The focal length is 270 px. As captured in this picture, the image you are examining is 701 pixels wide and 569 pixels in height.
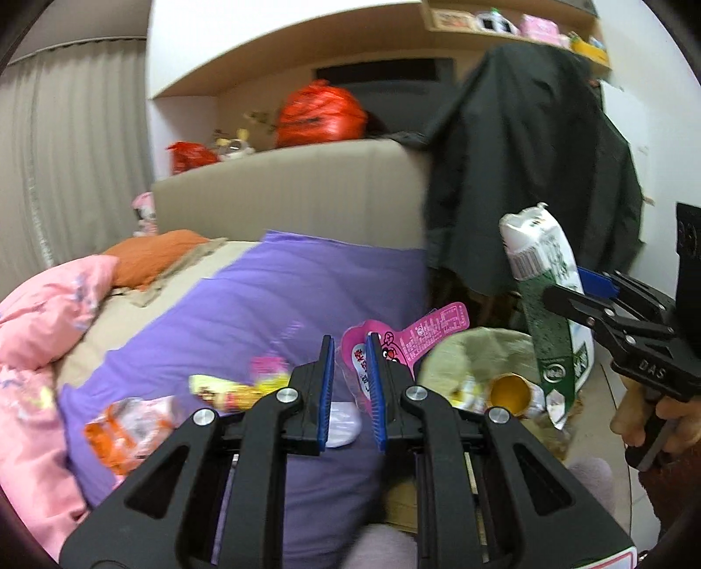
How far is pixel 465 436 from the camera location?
0.063 meters

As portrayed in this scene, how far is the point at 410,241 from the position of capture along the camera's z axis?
32.25 inches

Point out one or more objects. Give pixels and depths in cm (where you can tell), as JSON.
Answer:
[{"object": "pink duvet", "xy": [40, 314]}, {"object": "orange packet", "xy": [127, 427]}, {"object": "beige headboard", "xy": [289, 192], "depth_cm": 89.9}, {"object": "yellow wrapper", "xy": [219, 390], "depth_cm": 34.9}, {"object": "yellowish trash bag", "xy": [473, 350], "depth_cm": 36.1}, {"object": "dark coat", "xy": [526, 161], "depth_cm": 46.0}]

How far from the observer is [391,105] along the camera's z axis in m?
1.115

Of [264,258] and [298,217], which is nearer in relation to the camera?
[264,258]

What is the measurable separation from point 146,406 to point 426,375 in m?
0.411

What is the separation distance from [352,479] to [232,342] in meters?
0.348

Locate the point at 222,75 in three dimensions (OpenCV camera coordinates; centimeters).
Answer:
(-70.4, -115.2, 105.9)

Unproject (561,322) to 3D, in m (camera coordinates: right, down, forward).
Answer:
(0.146, 0.029, 0.138)

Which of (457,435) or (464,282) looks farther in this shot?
(464,282)

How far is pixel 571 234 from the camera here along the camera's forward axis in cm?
42.1

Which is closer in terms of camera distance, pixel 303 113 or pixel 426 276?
pixel 426 276

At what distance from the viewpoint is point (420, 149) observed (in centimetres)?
67.4

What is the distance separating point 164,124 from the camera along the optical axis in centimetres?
114.6

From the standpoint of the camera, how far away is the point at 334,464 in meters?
0.267

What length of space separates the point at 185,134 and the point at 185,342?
1516 mm

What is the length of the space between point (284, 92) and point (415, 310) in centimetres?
148.1

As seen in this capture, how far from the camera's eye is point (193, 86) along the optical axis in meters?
1.097
